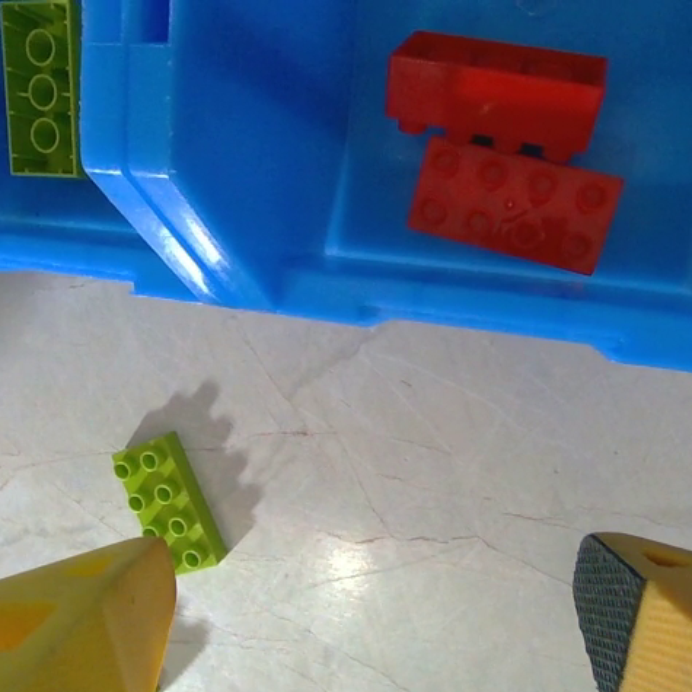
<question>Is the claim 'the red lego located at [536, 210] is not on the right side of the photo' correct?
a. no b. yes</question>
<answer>a. no</answer>
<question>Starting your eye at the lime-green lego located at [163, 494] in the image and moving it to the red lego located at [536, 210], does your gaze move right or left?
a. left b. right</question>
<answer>b. right</answer>
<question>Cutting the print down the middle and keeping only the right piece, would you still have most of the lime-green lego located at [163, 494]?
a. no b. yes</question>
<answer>a. no</answer>
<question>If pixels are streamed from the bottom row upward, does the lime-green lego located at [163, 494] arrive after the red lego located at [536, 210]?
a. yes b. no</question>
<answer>b. no</answer>
